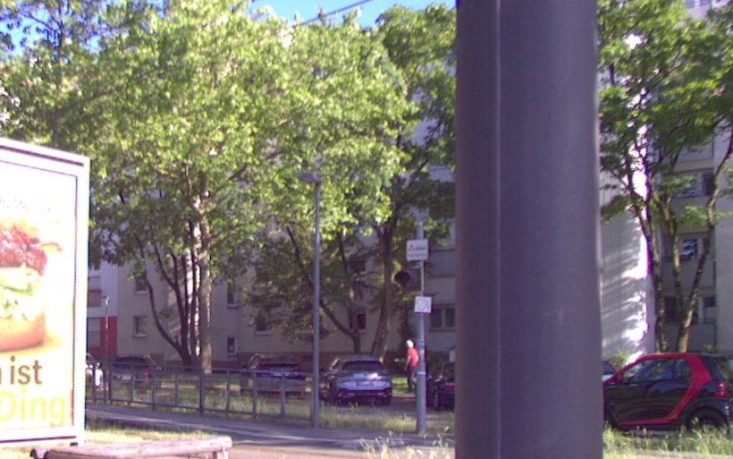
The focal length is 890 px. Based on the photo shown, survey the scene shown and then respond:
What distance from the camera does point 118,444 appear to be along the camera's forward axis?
492cm

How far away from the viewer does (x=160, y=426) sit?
49.9 feet

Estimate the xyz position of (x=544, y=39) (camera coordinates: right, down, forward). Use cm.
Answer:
(37, -39, 208)

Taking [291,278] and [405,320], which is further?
[405,320]

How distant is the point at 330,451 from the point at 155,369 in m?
6.84

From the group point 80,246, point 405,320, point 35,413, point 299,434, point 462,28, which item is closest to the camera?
point 462,28

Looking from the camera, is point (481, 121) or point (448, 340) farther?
point (448, 340)

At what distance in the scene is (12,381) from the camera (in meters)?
5.45

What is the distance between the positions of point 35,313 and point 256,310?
143 feet

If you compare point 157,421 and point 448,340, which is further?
point 448,340

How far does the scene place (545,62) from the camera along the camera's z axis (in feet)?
6.84

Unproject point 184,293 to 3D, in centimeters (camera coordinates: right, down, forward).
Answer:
(-921, 309, 4450)

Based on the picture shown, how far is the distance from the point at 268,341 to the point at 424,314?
31.8 feet

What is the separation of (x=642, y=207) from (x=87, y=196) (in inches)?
1253

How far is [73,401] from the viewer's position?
5779mm

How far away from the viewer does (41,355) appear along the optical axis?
222 inches

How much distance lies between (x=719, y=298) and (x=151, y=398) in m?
30.6

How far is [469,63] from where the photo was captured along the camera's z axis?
2.26m

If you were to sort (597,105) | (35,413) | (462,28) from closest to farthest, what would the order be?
(597,105) < (462,28) < (35,413)

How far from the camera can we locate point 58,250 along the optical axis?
232 inches

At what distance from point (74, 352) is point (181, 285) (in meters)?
45.1

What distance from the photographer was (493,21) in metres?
2.17

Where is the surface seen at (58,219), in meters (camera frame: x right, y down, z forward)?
(-2.10, -0.08, 5.89)
